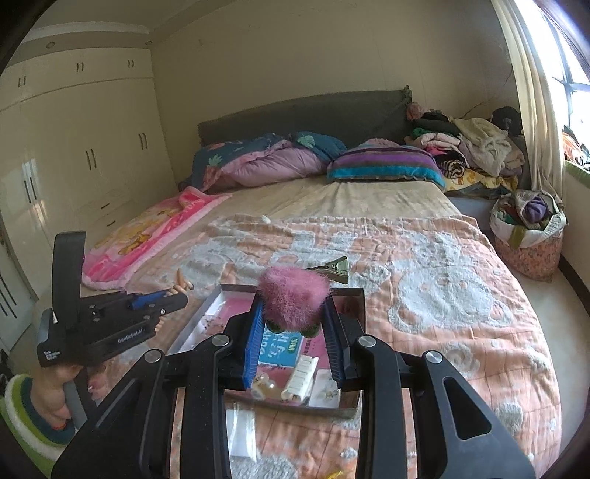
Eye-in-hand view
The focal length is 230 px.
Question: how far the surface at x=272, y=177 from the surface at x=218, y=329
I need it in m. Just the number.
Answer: 1.11

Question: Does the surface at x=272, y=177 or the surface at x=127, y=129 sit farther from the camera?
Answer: surface at x=127, y=129

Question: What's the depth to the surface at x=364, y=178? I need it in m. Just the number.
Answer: 1.10

